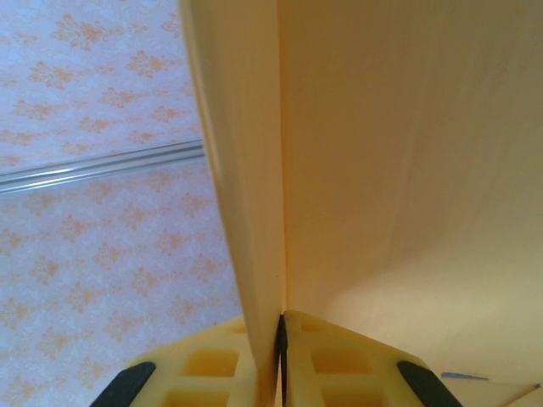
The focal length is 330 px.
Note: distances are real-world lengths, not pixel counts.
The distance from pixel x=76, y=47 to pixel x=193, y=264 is 44.2 cm.
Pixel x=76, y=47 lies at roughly 40.7 cm from the camera.
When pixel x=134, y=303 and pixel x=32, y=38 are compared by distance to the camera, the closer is pixel x=32, y=38.
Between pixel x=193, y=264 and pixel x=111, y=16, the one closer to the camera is pixel x=111, y=16.
